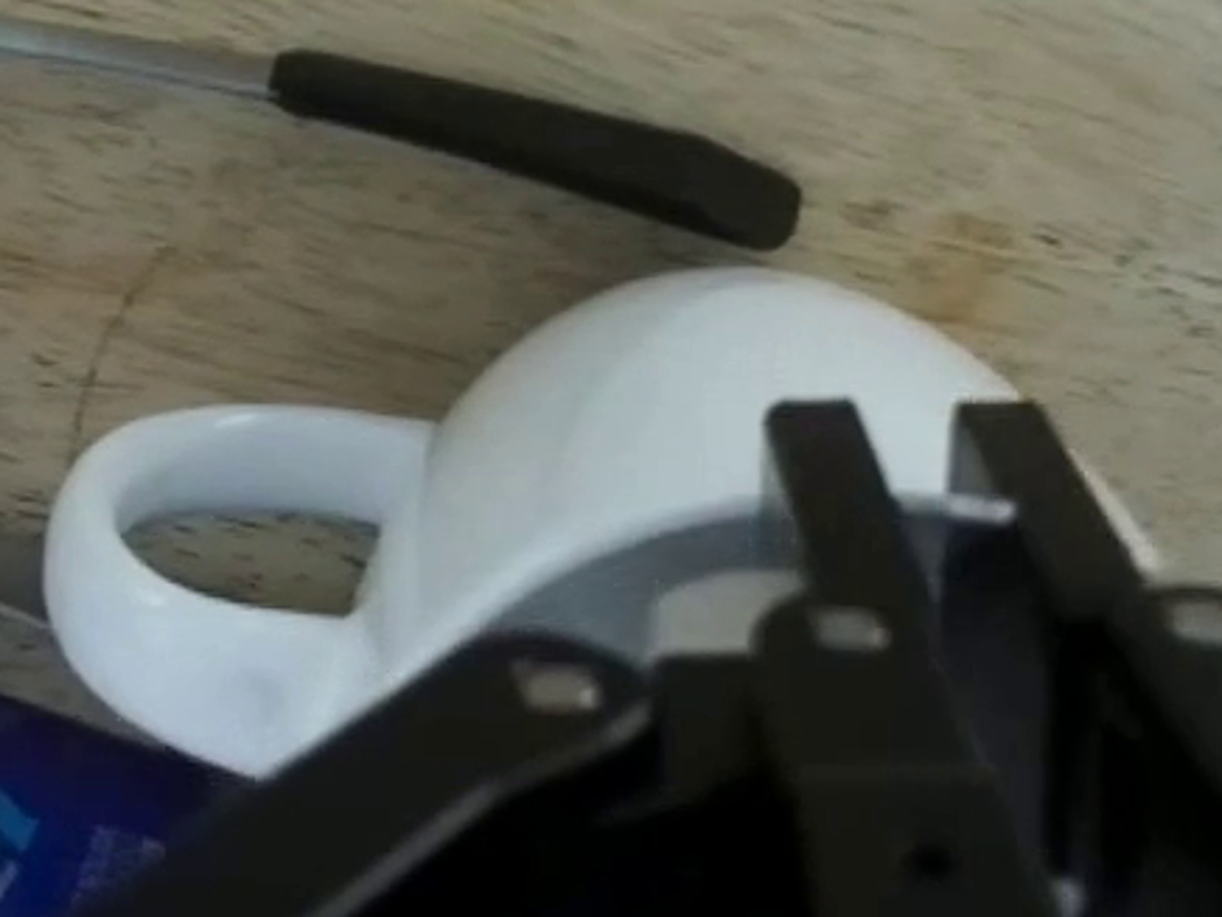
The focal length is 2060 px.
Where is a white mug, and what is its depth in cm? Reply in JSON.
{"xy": [592, 455], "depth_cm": 20.3}
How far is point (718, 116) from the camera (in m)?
0.280
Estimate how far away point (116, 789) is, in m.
0.294
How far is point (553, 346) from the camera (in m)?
0.242
